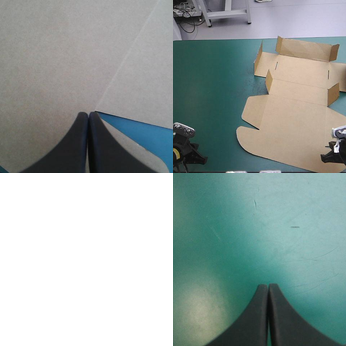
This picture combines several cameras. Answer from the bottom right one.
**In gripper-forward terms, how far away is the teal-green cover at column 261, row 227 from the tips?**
0.087 m.

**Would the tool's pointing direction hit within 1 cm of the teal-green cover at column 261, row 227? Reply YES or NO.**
NO.

